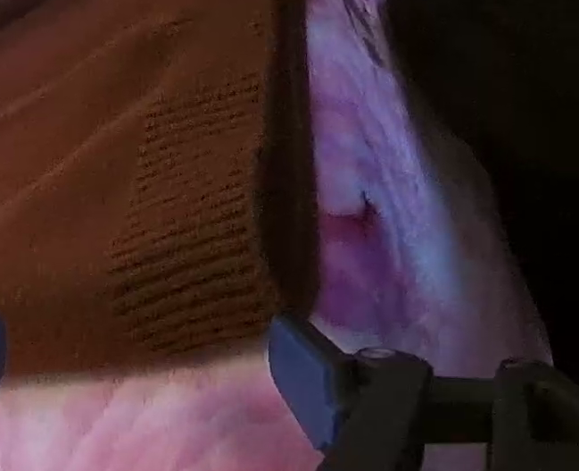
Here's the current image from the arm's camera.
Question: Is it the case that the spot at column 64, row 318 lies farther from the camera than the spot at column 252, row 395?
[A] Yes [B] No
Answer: A

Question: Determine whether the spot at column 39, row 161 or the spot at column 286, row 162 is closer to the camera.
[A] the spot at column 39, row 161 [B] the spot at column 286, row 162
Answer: B

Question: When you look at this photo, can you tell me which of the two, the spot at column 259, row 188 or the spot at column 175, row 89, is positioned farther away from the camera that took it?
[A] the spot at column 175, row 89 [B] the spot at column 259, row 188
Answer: A

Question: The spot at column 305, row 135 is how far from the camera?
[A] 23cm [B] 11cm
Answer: A

